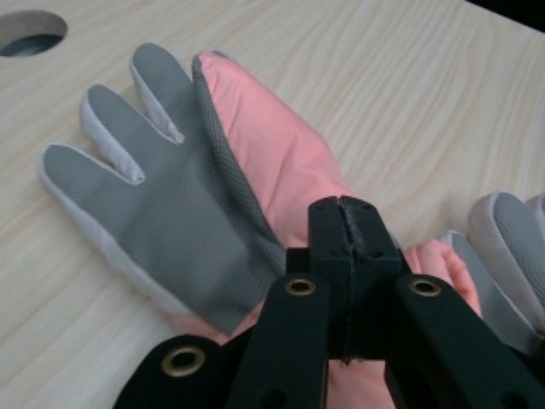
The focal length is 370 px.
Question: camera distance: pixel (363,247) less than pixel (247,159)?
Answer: yes

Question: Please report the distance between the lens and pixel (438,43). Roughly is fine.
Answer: The distance between the lens and pixel (438,43) is 27 centimeters.

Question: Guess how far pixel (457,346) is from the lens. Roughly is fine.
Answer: The distance between the camera and pixel (457,346) comes out to 5 centimeters.

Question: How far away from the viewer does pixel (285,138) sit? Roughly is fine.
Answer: The z-distance from the camera to pixel (285,138) is 15 centimeters.

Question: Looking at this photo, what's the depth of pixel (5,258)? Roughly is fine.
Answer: The z-distance from the camera to pixel (5,258) is 17 centimeters.

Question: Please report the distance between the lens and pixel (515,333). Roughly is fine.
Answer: The distance between the camera and pixel (515,333) comes out to 13 centimeters.

